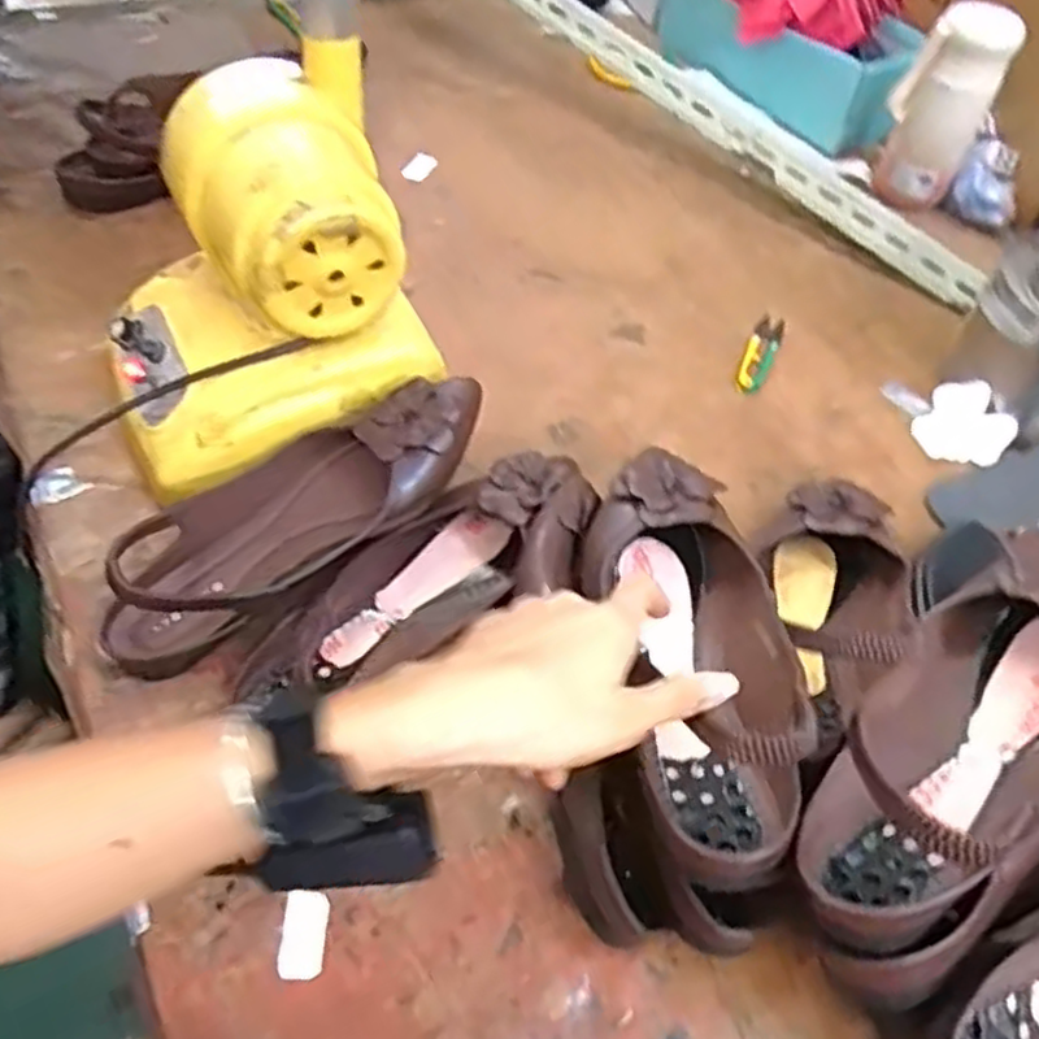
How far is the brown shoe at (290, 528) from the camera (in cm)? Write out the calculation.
Edge pixels: (101, 639), (481, 386)
Physical size across the view ≈ 28.4 cm
Size in the image = √((481 - 101)² + (639 - 386)²) = 457 px
Focal length ≈ 890 px
Depth = focal length · physical size / size in the image = 890 · 28.4 / 457 = 55.3 cm
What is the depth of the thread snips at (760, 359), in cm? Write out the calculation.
Edge pixels: (773, 319), (743, 393)
Physical size across the view ≈ 6.7 cm
Size in the image = √((773 - 743)² + (393 - 319)²) = 80 px
Depth = focal length · physical size / size in the image = 890 · 6.7 / 80 = 74.5 cm
